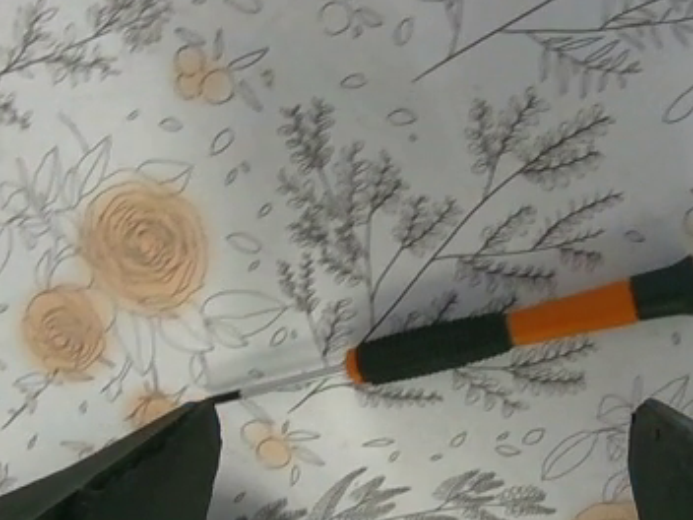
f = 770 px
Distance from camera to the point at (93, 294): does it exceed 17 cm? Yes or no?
yes

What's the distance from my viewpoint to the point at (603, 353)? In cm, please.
19.9

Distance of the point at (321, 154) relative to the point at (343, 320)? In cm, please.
4.6

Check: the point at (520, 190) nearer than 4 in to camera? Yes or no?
no

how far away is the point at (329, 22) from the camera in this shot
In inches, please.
7.8

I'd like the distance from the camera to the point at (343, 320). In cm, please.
21.7

